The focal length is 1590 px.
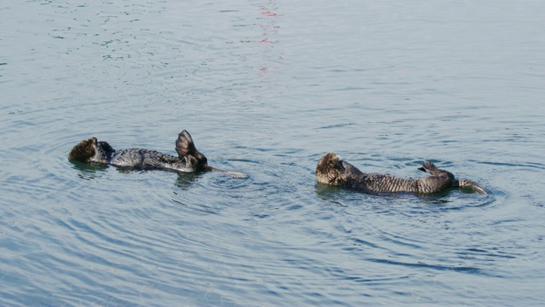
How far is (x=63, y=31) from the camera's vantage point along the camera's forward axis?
104 feet

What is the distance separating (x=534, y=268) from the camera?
40.2 feet

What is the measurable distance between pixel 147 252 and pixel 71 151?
16.7ft

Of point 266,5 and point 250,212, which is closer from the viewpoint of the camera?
point 250,212

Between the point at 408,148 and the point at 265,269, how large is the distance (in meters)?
6.23

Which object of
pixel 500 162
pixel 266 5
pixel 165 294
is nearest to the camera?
pixel 165 294

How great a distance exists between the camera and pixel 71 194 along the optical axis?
1588cm

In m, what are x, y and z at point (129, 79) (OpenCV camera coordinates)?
(-2.27, -1.17, 25.20)

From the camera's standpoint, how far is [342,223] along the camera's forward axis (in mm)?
14117

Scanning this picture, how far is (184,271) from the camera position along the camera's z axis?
12359 millimetres

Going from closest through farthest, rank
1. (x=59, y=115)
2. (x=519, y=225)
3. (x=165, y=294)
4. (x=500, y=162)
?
(x=165, y=294), (x=519, y=225), (x=500, y=162), (x=59, y=115)

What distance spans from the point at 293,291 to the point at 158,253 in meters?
1.77

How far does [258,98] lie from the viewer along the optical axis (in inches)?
916

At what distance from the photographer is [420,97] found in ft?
74.8

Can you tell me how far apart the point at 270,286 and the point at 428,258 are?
1477 millimetres

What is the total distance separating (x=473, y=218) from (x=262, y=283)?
2.96 m

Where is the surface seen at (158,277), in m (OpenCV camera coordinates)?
(-0.87, 0.95, 12.16)

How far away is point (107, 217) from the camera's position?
47.7 ft

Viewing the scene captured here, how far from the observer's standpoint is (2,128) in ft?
66.4

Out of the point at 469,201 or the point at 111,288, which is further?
the point at 469,201

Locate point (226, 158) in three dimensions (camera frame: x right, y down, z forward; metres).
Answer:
(-0.52, 0.05, 18.05)

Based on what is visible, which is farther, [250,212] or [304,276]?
[250,212]

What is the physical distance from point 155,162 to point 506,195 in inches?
158
